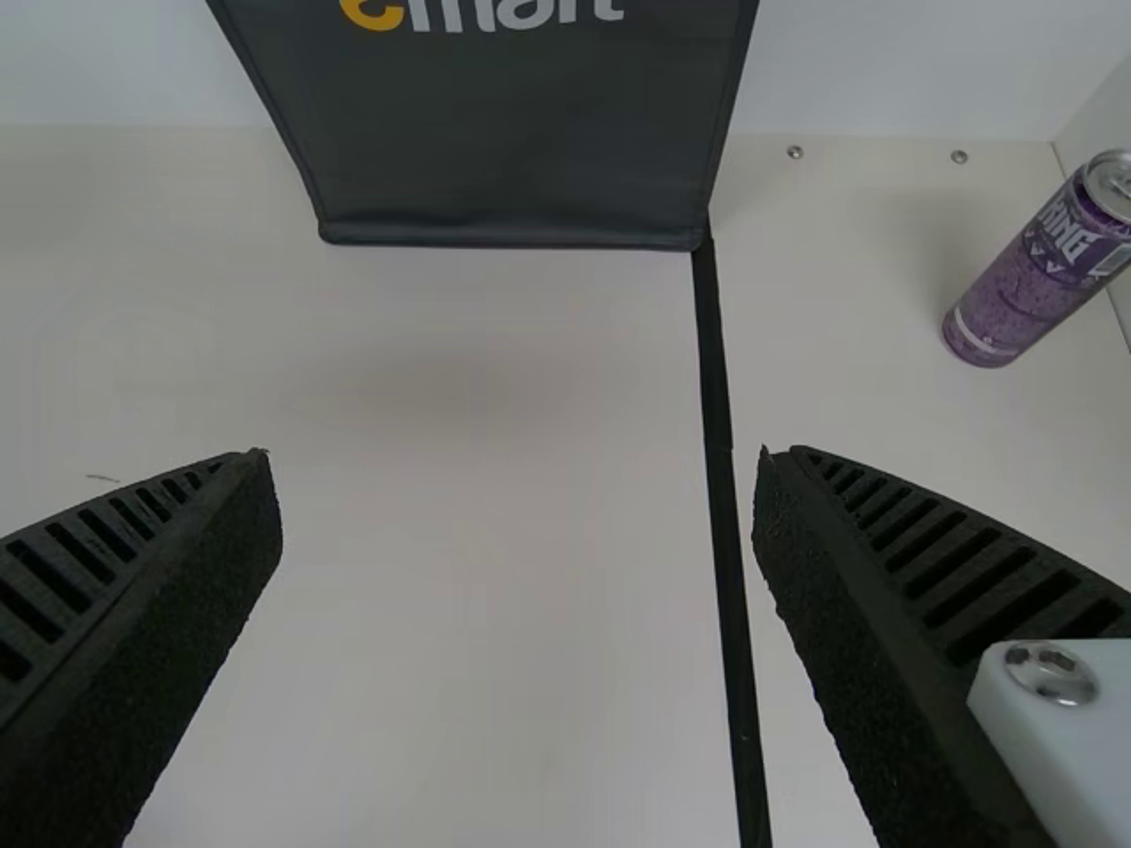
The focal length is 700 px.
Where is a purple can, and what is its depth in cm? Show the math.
Position in the image: (1043, 265)
Edge pixels: (1020, 232), (1091, 296)
Size in the image = sqrt((1091 - 1020)^2 + (296 - 232)^2) = 96 px
Real size ≈ 5.6 cm
Distance from the camera = focal length * real size / size in the image = 700 * 5.6 / 96 = 40.8 cm
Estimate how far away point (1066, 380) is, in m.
0.50
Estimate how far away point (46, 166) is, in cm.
56.9
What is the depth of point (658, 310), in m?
0.52
